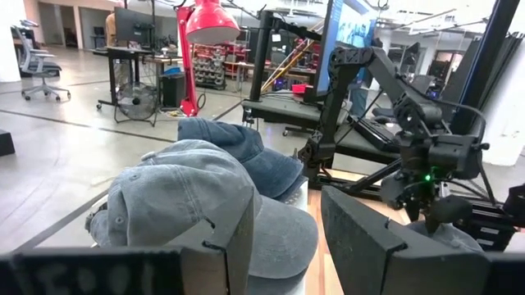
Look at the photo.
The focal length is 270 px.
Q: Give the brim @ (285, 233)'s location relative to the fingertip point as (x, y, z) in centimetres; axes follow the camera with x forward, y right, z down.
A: [14.2, 0.9, 6.0]
